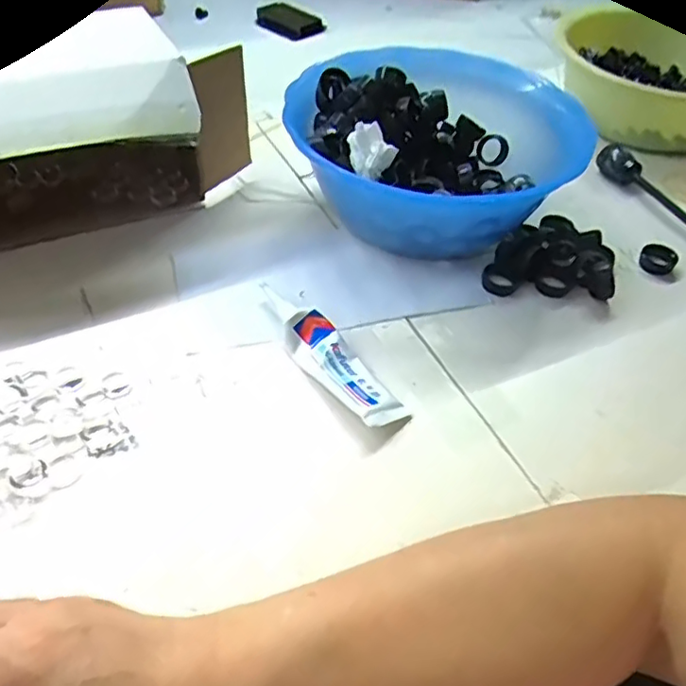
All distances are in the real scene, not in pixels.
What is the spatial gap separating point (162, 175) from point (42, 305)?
0.548ft

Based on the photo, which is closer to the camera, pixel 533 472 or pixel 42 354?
pixel 533 472

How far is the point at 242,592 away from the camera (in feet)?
1.11

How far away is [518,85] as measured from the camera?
21.23 inches

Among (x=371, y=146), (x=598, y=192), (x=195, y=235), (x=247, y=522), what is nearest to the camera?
(x=247, y=522)

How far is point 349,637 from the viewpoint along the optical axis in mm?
265

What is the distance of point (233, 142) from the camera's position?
55.2cm

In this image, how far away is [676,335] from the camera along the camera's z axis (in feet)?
1.50

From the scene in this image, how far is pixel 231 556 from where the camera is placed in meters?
0.35

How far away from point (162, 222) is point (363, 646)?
1.283 ft

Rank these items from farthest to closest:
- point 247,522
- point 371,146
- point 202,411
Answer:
point 371,146 → point 202,411 → point 247,522

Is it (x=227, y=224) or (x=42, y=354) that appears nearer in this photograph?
(x=42, y=354)

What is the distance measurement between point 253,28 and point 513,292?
24.43 inches

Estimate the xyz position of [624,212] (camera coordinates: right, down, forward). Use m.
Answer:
(0.263, -0.122, 0.582)

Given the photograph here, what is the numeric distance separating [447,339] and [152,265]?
241mm

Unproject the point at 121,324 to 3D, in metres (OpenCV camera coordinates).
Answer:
(-0.163, -0.014, 0.458)

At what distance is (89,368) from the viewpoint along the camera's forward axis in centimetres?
42.5

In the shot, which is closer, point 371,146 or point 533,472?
point 533,472

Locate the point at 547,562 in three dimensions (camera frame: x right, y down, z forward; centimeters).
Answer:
(8.9, 9.5, 27.0)

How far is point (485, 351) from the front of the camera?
45.0 cm

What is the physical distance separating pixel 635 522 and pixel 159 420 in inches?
11.05

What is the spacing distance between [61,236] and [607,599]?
0.47 metres

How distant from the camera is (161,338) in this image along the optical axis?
44.8cm
